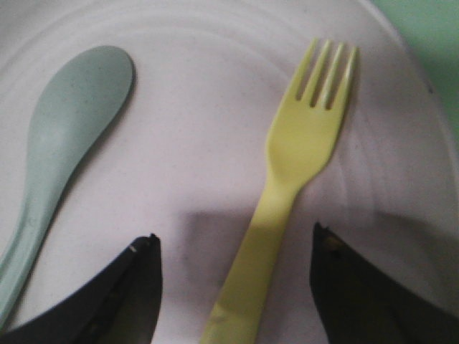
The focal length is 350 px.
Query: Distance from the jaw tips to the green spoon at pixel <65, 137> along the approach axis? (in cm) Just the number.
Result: 4.4
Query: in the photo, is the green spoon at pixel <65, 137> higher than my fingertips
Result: yes
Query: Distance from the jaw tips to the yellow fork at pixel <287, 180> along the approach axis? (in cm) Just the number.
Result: 2.9
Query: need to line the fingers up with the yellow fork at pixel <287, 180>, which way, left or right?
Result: right
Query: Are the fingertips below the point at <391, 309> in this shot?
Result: no
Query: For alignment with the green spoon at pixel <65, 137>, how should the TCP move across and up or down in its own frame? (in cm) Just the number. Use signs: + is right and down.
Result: [-7.1, -2.9]
